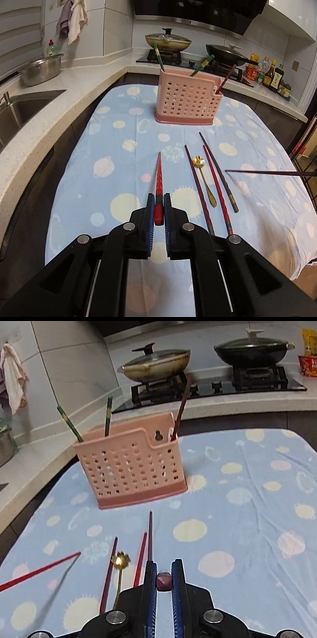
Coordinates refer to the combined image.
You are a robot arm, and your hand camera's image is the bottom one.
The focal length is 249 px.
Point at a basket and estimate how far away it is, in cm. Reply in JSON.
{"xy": [132, 467], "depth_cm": 44.2}
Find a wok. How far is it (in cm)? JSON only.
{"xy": [252, 349], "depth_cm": 73.3}
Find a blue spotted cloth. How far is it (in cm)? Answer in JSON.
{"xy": [284, 519], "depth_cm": 35.4}
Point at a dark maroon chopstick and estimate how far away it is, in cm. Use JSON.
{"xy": [164, 582], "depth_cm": 12.2}
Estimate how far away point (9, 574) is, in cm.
38.4
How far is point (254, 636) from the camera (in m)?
0.066
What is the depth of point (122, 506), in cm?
48.2
